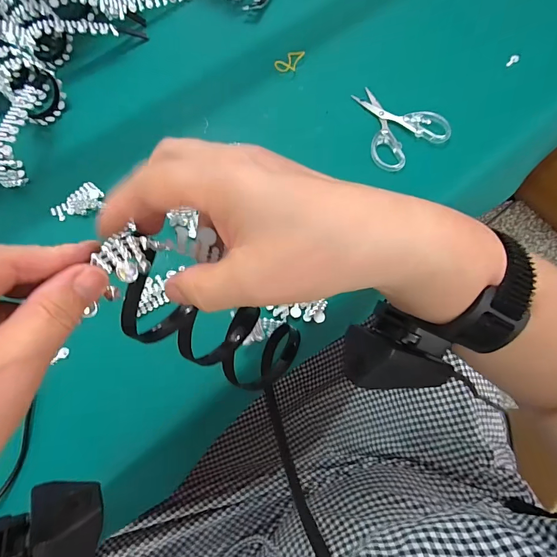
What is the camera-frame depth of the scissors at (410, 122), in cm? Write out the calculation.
Edges: (353, 95), (400, 171)
Actual size parallel to the image plane ~ 10.0 cm
Size in pixels = sqrt((400 - 353)**2 + (171 - 95)**2) = 89 px
Focal length ~ 350 px
Distance from the camera = focal length * actual size / size in pixels = 350 * 10.0 / 89 = 39.3 cm
